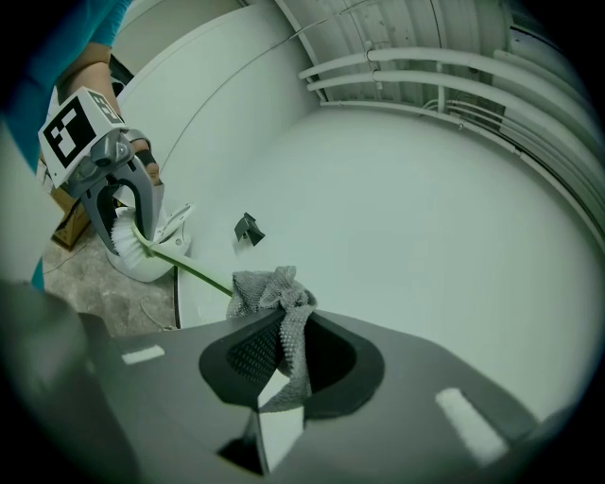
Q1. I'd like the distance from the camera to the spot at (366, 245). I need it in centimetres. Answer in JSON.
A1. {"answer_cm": 54.1}

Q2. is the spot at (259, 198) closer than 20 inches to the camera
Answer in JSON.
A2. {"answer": false}

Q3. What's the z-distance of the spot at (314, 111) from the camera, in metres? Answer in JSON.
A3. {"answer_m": 1.467}

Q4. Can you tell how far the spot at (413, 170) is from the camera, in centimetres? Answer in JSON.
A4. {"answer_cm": 57.6}

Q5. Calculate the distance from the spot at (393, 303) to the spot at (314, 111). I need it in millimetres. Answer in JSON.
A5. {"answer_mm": 2129}

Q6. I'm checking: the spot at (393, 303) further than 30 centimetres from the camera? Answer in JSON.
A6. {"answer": true}

